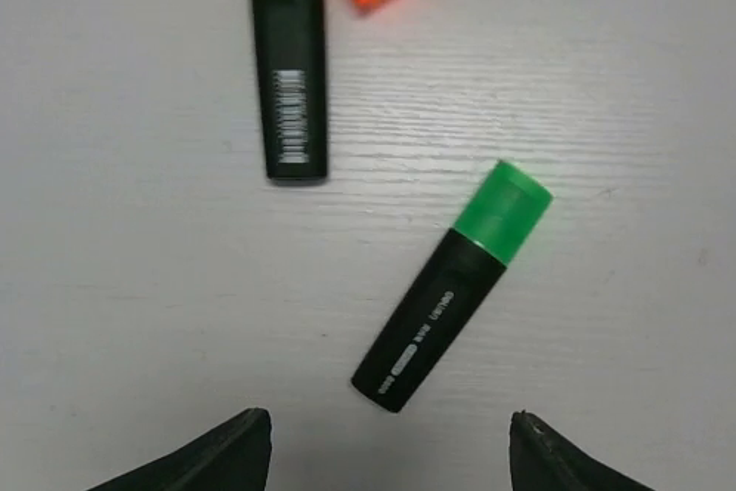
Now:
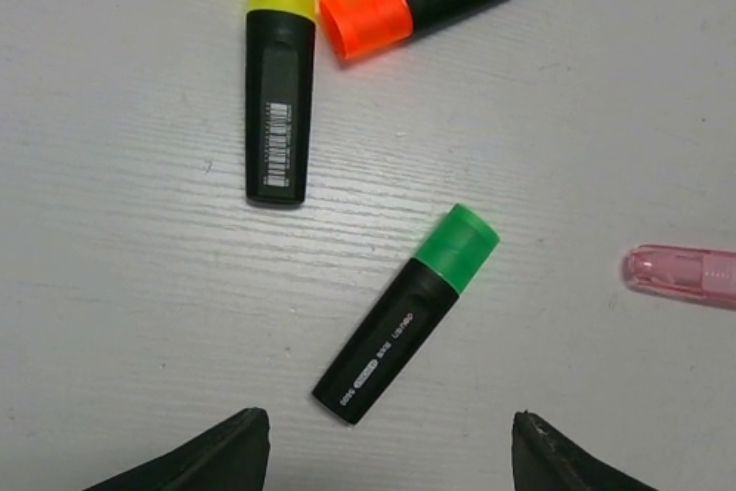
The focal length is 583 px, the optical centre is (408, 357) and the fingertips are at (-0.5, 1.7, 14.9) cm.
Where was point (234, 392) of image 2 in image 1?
[273, 382]
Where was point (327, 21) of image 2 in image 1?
out of view
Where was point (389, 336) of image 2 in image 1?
[427, 318]
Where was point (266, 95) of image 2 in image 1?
[274, 62]
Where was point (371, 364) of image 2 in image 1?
[409, 349]
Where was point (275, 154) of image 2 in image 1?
[289, 128]
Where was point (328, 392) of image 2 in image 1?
[366, 380]
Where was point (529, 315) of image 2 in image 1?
[596, 280]
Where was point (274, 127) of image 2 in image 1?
[286, 97]
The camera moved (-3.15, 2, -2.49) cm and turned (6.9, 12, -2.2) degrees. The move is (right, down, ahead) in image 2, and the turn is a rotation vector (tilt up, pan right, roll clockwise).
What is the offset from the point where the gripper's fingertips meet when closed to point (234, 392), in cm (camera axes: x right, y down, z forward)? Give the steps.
In image 1: (273, 382)
Lens distortion: small
Without the rotation = (273, 382) rotated by (-6.9, -12, 2.2) degrees = (130, 450)
Shift in x = 130 - 234 = -104 px
Pixels from centre = 130 - 408 = -278 px
Depth = (focal length * move right - pixels from centre * move ahead) / shift = (583 * (-3.15) - (-278) * (-2.49)) / (-104) = (-1836.45 - 692.22) / (-104) = -2528.67 / (-104) = 24.3 cm
Right of the camera = (x - centre x) * depth / focal length = (234 - 408) * 24.3 / 583 = -7.3 cm
Down from the camera = (y - centre y) * depth / focal length = (392 - 357) * 24.3 / 583 = 1.5 cm
From the fingertips = (right, down, depth) - fingertips = (-7.3, 1.5, 24.3) - (-0.5, 1.7, 14.9) = (-6.8, -0.2, 9.4) cm
Between the fingers? no
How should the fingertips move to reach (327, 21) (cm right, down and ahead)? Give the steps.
In image 1: out of view, so can't triangulate
Depth ~ 23.7 cm
Right of the camera = (x - centre x) * depth / focal length = (327 - 408) * 23.7 / 583 = -3.3 cm
Down from the camera = (y - centre y) * depth / focal length = (21 - 357) * 23.7 / 583 = -13.7 cm
From the fingertips = (right, down, depth) - fingertips = (-3.3, -13.7, 23.7) - (-0.5, 1.7, 14.9) = (-2.8, -15.4, 8.8) cm
Between the fingers? no
